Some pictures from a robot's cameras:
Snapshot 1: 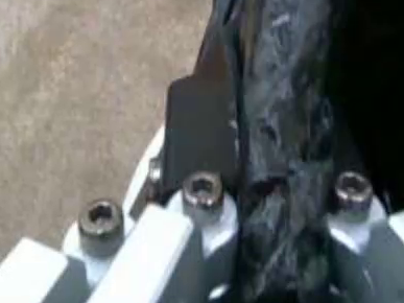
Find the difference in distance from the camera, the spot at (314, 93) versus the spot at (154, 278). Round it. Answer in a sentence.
I'd say 2 cm.

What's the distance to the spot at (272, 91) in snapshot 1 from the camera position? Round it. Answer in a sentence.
The spot at (272, 91) in snapshot 1 sits about 10 cm away.

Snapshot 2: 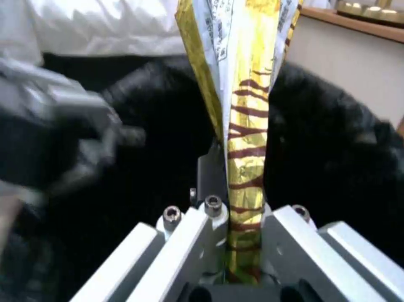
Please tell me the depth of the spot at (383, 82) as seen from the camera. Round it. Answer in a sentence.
The spot at (383, 82) sits about 49 cm away.

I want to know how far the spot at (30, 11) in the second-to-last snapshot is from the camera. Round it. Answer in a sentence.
Its depth is about 61 cm.

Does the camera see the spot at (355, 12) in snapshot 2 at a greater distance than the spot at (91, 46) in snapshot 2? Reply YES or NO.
YES

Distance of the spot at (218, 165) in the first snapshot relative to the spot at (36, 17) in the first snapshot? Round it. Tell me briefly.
roughly 56 cm

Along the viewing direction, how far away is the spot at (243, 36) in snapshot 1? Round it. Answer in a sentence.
I'd say 12 cm.

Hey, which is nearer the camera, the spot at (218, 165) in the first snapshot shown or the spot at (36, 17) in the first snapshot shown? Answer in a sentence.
The spot at (218, 165) in the first snapshot shown is closer.

